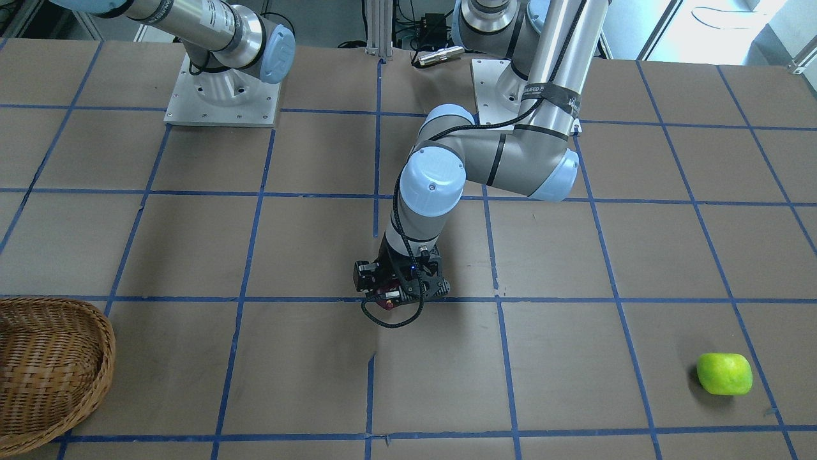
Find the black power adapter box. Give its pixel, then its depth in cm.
(433, 29), 224.2 cm
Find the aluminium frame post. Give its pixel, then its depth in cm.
(379, 36), 114.5 cm
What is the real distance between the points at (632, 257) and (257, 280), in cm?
76.3
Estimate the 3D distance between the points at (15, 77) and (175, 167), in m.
0.52
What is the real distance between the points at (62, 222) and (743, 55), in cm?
327.3
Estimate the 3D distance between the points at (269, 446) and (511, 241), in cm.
58.9
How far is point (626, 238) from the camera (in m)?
0.95
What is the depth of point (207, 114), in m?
1.05
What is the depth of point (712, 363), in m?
0.76
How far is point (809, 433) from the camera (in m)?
0.77
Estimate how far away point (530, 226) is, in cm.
94.8
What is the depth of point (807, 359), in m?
0.83
